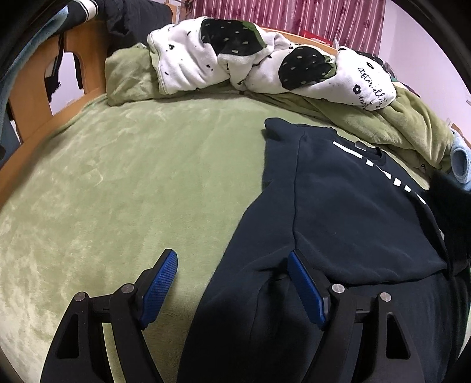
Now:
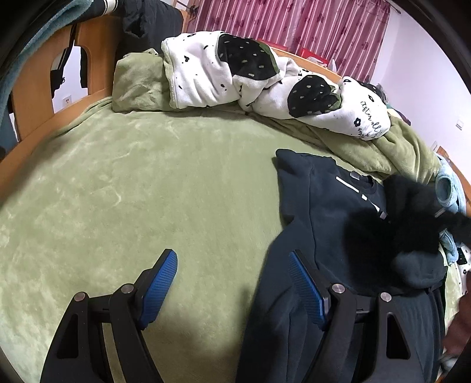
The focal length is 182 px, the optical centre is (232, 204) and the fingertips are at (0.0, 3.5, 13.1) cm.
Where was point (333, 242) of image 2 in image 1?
[321, 211]
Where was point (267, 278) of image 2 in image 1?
[234, 251]
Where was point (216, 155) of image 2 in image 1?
[200, 131]
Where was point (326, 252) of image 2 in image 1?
[311, 222]
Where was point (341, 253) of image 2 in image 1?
[333, 225]
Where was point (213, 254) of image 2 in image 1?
[177, 225]
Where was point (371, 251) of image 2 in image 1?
[376, 224]
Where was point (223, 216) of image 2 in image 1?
[195, 187]
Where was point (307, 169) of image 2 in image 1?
[297, 136]
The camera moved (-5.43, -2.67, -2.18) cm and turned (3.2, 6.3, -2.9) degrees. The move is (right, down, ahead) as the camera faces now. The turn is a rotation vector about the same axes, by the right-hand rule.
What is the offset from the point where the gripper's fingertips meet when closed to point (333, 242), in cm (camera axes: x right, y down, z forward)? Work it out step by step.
Same point in image 1: (321, 211)
Lens distortion: too large to triangulate
Estimated depth ≈ 20.6 cm
Right of the camera ≈ 13.1 cm
Down from the camera ≈ 4.9 cm
Offset = (right, down, depth) − fingertips = (13.1, 4.9, 20.6) − (0.0, 3.5, 13.1) = (13.1, 1.4, 7.5) cm
Between the fingers? no
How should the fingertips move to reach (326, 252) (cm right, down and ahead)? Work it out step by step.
Same point in image 1: (311, 222)
Lens distortion: too large to triangulate
Estimated depth ≈ 19.3 cm
Right of the camera ≈ 11.4 cm
Down from the camera ≈ 5.7 cm
Offset = (right, down, depth) − fingertips = (11.4, 5.7, 19.3) − (0.0, 3.5, 13.1) = (11.4, 2.2, 6.2) cm
Between the fingers? no
